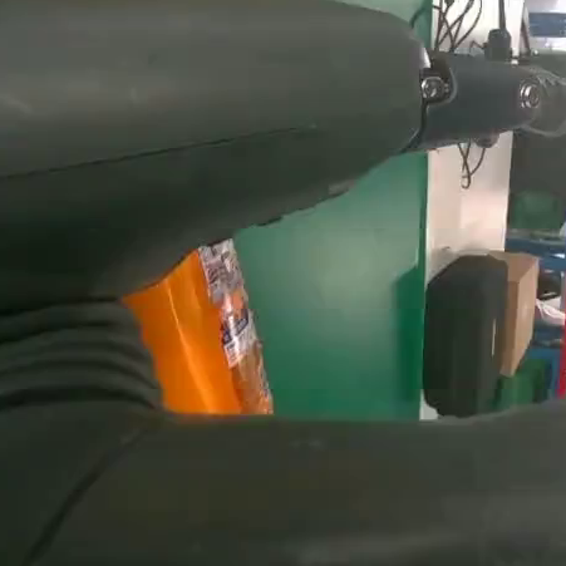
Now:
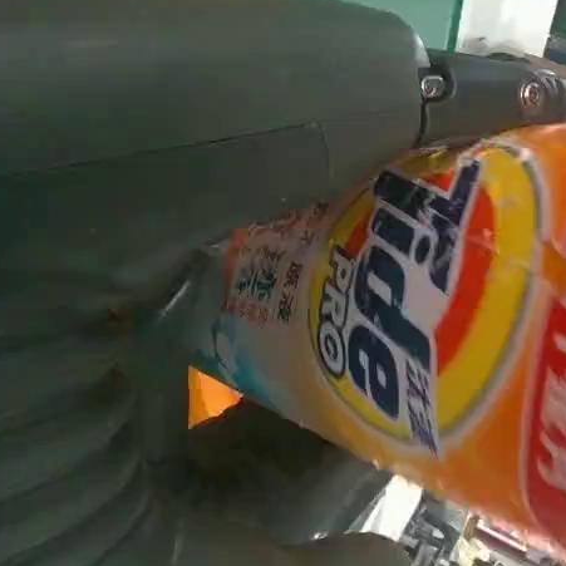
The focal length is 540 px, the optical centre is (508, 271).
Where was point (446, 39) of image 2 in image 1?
[416, 255]
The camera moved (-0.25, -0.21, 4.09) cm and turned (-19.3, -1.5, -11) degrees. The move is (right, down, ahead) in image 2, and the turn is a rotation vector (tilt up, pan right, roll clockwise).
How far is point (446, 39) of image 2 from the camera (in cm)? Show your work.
Same point in image 1: (416, 255)
Lens distortion: small
Without the rotation = (416, 255) rotated by (19.3, 1.5, 11) degrees = (448, 48)
Shift in y = 48 - 39 = 9 px, too small to triangulate
Estimated depth: about 76.2 cm
